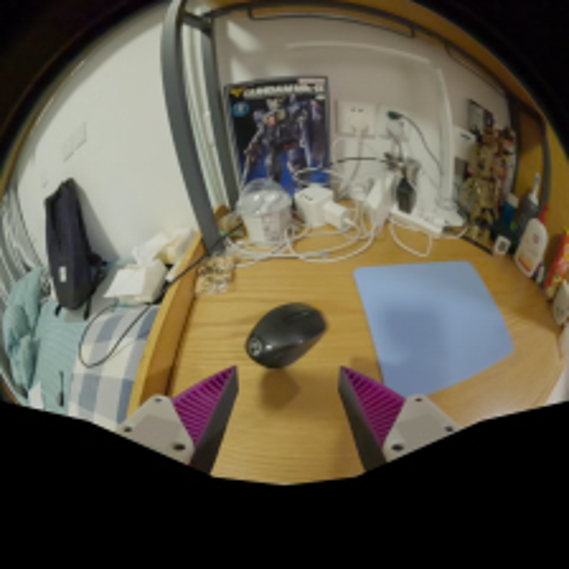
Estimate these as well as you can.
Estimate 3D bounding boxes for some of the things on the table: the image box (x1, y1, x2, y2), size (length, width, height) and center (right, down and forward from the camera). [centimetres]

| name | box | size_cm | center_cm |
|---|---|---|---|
| black computer mouse | [246, 302, 325, 368] | [9.3, 5.6, 3.6] | [0.3, 6.2, 25.5] |

